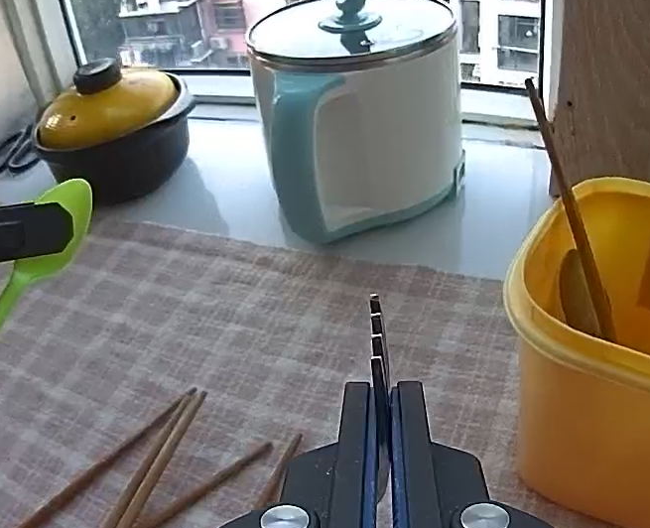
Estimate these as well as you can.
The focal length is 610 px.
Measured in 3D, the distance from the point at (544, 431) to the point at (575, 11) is 325 mm.
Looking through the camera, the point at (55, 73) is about 783 mm away.
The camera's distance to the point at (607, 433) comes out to 222 mm.
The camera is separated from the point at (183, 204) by 563 mm.
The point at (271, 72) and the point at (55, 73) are 519 mm apart.
